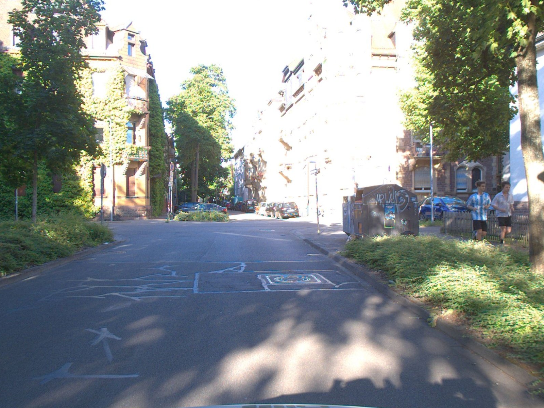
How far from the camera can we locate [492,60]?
10304 millimetres

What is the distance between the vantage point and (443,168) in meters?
44.7

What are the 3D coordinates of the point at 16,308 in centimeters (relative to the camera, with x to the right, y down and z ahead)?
(-386, 151, 820)

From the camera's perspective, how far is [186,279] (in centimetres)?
1083

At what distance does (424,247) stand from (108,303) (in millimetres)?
5843

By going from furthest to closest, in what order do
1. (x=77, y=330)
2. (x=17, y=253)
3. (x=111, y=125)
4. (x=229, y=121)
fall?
1. (x=229, y=121)
2. (x=111, y=125)
3. (x=17, y=253)
4. (x=77, y=330)

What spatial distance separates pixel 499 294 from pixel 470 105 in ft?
18.9

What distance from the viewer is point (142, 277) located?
36.1 ft

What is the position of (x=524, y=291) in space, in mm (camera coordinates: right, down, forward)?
(2873, 948, 6340)

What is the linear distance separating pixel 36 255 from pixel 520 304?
408 inches

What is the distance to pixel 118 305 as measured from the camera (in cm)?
822

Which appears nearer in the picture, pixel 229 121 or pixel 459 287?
pixel 459 287

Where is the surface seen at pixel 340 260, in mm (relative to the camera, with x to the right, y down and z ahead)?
(1729, 1357, 13978)

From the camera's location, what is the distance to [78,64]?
15.3m

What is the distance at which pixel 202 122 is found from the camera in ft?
204

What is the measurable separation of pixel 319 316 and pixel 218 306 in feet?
5.18

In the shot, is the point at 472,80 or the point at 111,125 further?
the point at 111,125

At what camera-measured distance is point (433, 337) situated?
20.7 feet

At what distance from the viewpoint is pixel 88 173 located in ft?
129

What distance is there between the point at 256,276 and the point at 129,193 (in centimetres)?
3192

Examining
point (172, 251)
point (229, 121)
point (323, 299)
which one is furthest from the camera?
point (229, 121)

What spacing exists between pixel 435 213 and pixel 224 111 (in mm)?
36038

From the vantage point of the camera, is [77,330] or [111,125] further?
[111,125]
